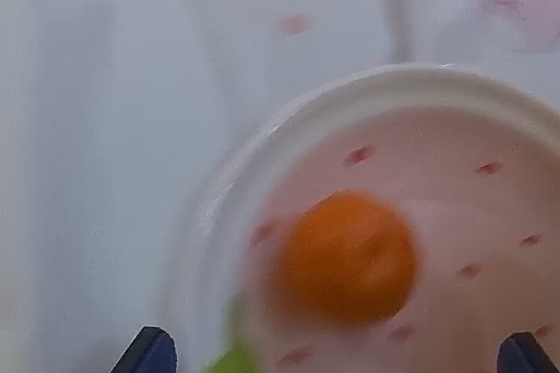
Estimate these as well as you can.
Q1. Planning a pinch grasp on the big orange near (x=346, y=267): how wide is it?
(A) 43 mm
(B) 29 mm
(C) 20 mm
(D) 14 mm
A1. A

